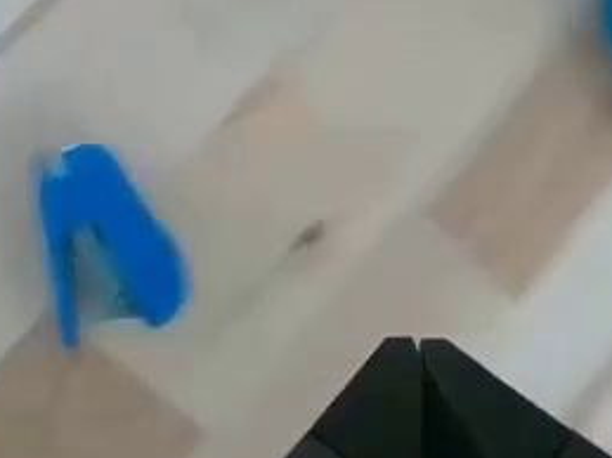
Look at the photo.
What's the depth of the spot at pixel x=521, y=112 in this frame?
7.9 inches
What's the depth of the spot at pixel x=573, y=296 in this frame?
8.3 inches
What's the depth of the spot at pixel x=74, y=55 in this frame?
6.4 inches
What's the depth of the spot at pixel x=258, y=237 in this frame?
7.1 inches
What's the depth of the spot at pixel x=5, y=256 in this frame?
6.4 inches
